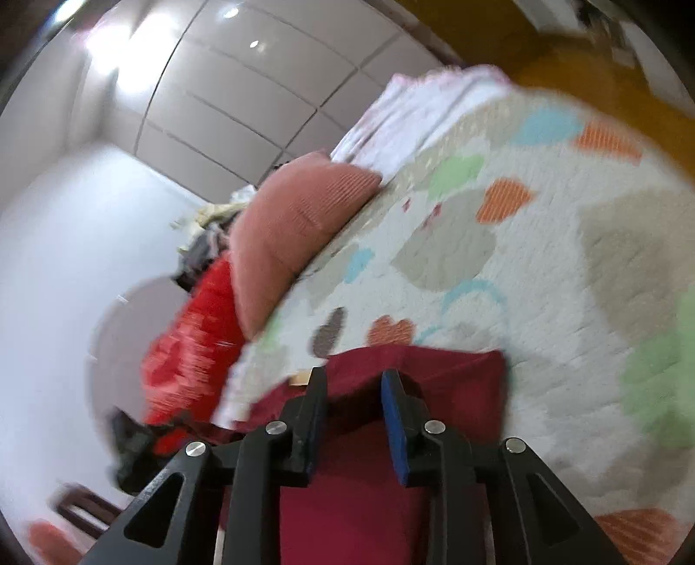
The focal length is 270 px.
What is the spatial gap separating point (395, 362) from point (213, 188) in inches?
94.10

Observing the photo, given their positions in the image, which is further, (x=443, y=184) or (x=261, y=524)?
(x=443, y=184)

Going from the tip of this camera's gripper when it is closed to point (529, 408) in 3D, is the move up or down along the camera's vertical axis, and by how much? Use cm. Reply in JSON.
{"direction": "down", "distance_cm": 2.1}

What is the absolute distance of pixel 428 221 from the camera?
27.8 cm

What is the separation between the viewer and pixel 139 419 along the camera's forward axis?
104.5 centimetres

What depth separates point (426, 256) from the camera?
256 mm

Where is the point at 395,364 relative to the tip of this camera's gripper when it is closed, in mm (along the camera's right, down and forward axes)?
(37, 9, 86)

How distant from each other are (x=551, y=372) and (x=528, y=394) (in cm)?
1.9

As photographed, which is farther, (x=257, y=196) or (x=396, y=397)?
(x=257, y=196)

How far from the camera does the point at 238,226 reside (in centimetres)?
58.1

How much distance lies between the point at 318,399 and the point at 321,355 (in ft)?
0.806

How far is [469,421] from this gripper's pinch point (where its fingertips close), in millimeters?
76

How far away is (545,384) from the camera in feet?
0.387

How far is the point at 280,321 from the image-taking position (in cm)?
50.6

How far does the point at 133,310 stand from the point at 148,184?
1266mm

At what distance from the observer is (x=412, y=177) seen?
1.221ft

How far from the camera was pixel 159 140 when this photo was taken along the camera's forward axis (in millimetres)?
1519

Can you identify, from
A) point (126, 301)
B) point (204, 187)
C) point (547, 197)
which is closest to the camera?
point (547, 197)

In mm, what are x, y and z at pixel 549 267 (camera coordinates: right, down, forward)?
(136, -28, 143)

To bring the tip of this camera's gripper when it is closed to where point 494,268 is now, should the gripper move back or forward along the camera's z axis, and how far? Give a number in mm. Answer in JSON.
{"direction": "forward", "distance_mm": 54}

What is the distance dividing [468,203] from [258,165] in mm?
2073

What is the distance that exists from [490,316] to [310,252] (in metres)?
0.382

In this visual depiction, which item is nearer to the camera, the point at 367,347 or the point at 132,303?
the point at 367,347

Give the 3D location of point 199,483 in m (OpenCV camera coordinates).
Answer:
(-0.040, 0.046, 0.052)

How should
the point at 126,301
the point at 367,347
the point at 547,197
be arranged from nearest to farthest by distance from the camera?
the point at 547,197 < the point at 367,347 < the point at 126,301

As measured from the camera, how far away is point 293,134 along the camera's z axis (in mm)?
1632

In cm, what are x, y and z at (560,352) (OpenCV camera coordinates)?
(12.2, 2.5, 11.7)
